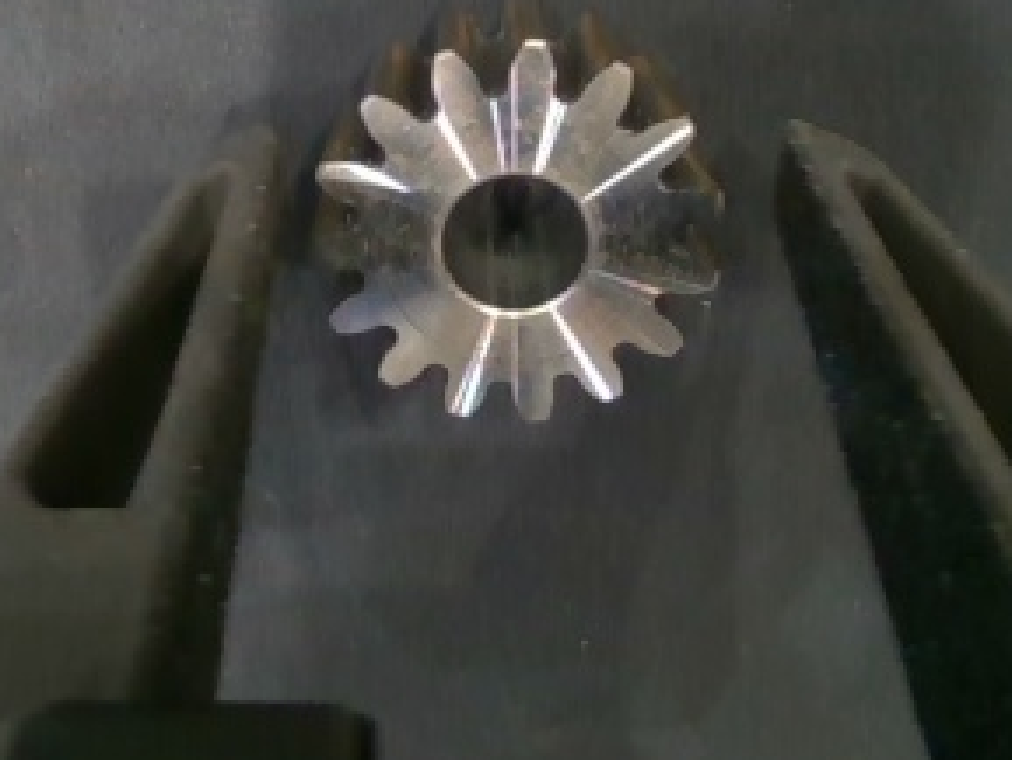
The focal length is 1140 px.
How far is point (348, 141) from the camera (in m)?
0.116
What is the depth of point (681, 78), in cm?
13.2
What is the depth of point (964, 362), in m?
0.092
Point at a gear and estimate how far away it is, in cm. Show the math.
Pixel: (520, 229)
Endpoints: (346, 243), (712, 215)
Apparent size = √((712 − 346)² + (243 − 215)²) = 367 px
Actual size ≈ 3.7 cm
Distance from the camera = focal length × actual size ÷ apparent size = 1140 × 3.7 ÷ 367 = 11.5 cm
